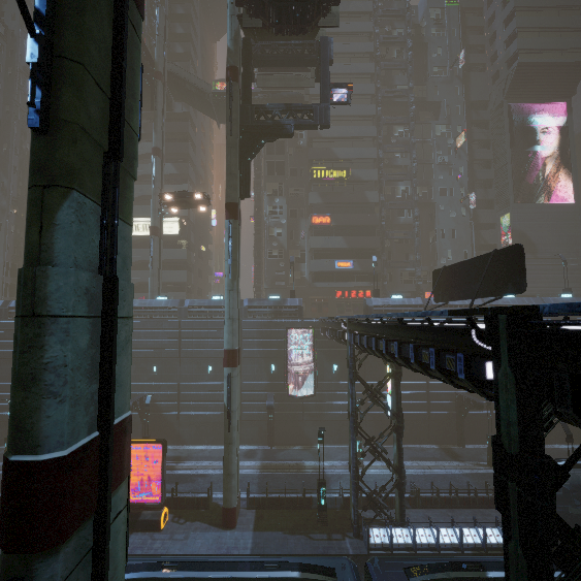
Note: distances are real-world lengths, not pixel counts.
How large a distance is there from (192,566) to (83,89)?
37.5ft

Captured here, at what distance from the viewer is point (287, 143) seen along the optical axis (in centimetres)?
4670

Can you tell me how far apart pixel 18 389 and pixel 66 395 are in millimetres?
563

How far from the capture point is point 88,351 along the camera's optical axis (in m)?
4.69

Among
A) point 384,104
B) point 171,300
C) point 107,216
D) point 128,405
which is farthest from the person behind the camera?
point 384,104

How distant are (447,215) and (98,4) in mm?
49193

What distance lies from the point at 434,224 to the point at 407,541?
40.2m

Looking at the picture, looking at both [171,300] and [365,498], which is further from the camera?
[171,300]

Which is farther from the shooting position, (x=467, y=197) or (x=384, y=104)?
(x=384, y=104)

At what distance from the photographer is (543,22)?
1780 inches

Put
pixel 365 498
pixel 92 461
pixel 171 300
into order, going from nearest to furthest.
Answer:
pixel 92 461
pixel 365 498
pixel 171 300

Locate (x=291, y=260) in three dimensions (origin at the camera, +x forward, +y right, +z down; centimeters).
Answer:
(3614, 4, -329)

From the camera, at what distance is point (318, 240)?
4307 centimetres

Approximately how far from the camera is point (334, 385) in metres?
32.1

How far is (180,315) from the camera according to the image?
32.5m

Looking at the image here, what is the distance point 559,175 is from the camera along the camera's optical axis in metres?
49.3

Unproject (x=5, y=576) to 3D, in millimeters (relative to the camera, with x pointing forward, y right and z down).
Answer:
(3875, -3488, 3494)

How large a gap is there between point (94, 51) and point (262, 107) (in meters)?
19.4

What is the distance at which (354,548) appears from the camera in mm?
17404

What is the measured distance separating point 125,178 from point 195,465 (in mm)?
26933

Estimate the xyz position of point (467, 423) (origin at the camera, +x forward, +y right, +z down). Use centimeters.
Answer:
(3241, 1696, 1276)

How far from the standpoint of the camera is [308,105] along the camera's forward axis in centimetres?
2233

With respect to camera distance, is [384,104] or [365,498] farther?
[384,104]
